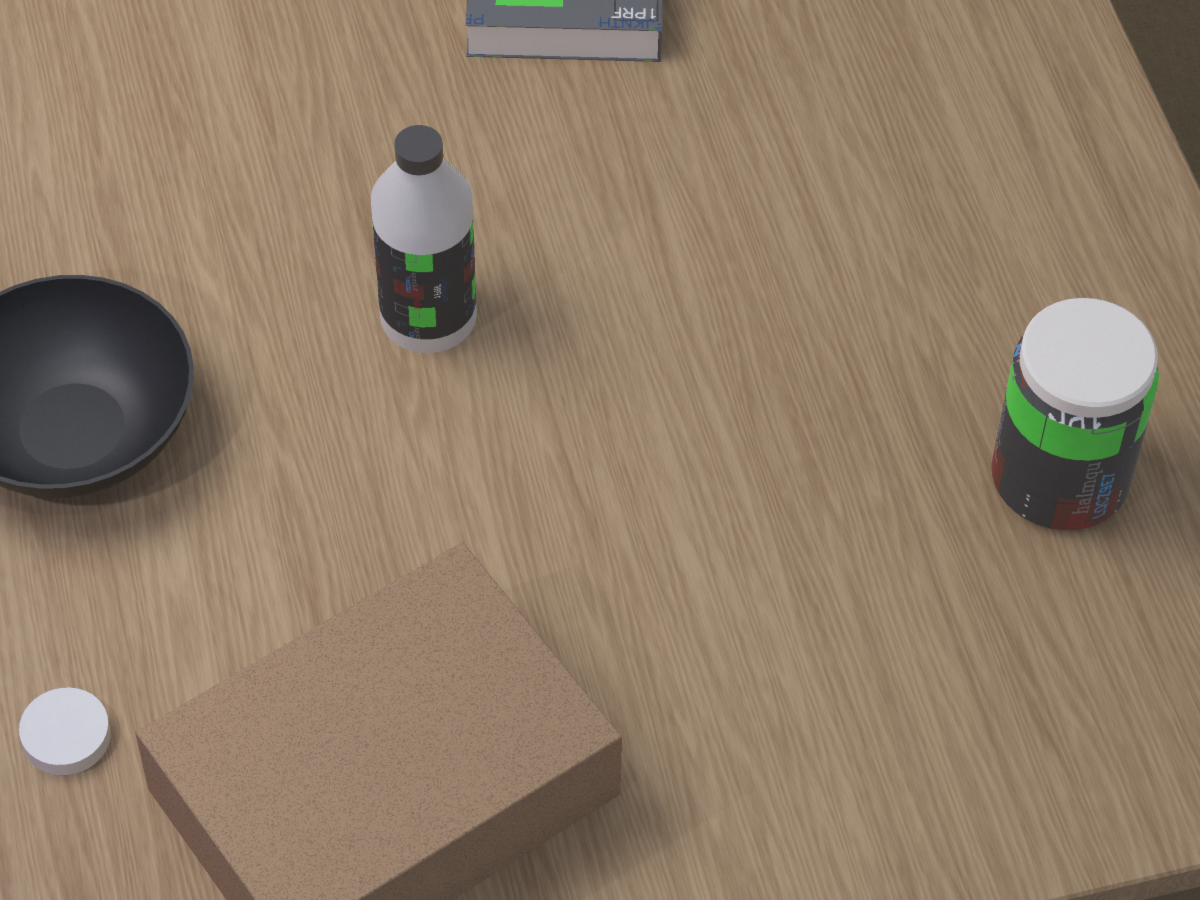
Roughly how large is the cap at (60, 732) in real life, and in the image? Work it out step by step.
True size ≈ 5.3 cm
Opposite edges: (22, 745), (107, 717)
Size in pixels = √((107 - 22)² + (745 - 717)²) = 89 px
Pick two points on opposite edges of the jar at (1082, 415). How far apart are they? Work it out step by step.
True size ≈ 8.8 cm
Opposite edges: (1005, 395), (1144, 432)
Size in pixels = √((1144 - 1005)² + (432 - 395)²) = 144 px
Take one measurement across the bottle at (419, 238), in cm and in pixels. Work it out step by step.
True size ≈ 6.3 cm
Opposite edges: (374, 241), (473, 236)
Size in pixels = √((473 - 374)² + (241 - 236)²) = 99 px
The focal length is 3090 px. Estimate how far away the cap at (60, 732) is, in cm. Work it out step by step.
Depth = focal length × true size / size in pixels = 3090 × 5.3 / 89 = 184.0 cm
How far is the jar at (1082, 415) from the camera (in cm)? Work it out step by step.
Depth = focal length × true size / size in pixels = 3090 × 8.8 / 144 = 188.8 cm
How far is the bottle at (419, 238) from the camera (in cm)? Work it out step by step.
Depth = focal length × true size / size in pixels = 3090 × 6.3 / 99 = 196.6 cm
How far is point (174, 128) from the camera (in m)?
2.149
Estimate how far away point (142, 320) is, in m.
2.006
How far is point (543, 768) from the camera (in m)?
1.784
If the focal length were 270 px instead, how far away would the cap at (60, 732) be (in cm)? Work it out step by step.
Depth = focal length × true size / size in pixels = 270 × 5.3 / 89 = 16.1 cm
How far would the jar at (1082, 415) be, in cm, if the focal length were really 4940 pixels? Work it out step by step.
Depth = focal length × true size / size in pixels = 4940 × 8.8 / 144 = 301.9 cm
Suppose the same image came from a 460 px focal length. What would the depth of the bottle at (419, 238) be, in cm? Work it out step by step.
Depth = focal length × true size / size in pixels = 460 × 6.3 / 99 = 29.3 cm
